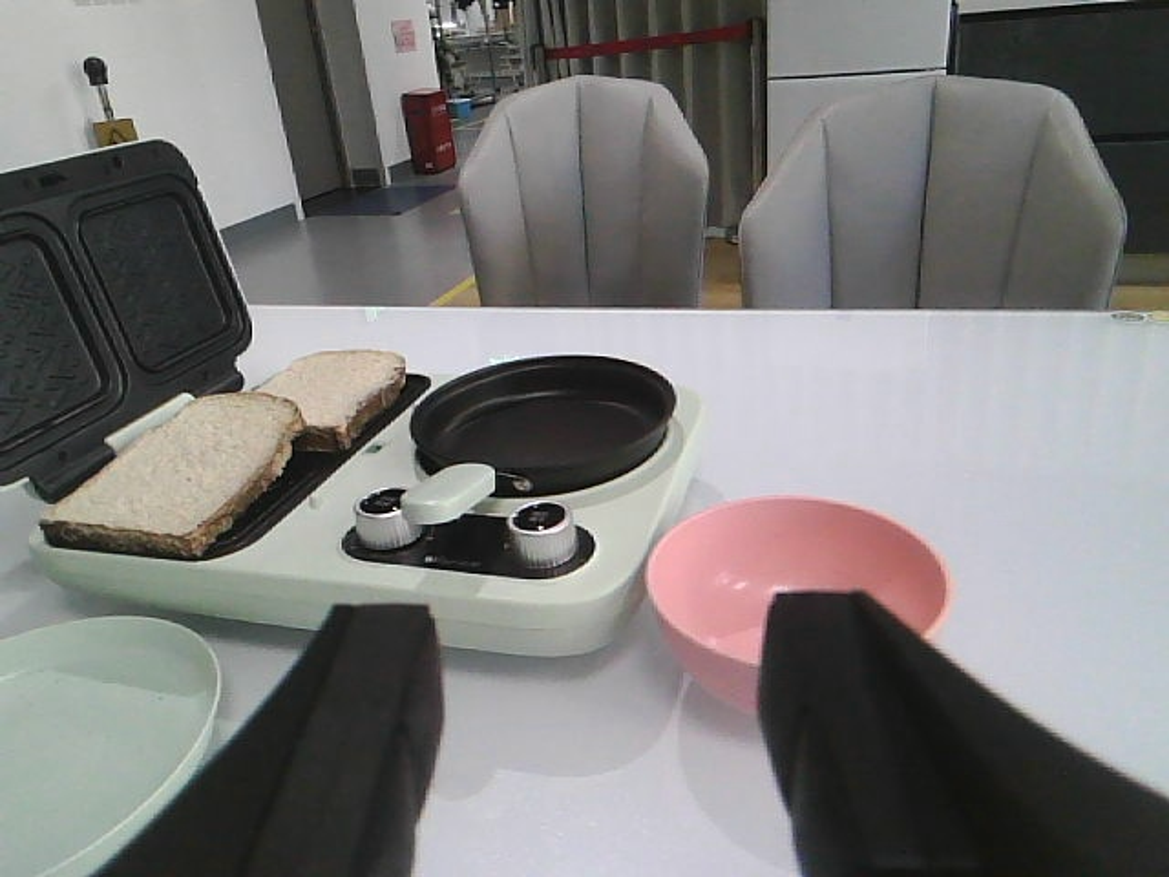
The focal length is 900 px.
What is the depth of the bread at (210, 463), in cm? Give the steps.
Real size ~ 13.5 cm
Endpoints: (104, 548), (288, 402)
Size in pixels = sqrt((288 - 104)**2 + (548 - 402)**2) = 235 px
Distance from the camera = focal length * real size / size in pixels = 900 * 13.5 / 235 = 51.7 cm
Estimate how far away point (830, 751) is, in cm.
8.5
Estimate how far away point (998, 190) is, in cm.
122.5
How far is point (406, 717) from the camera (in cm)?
9.2
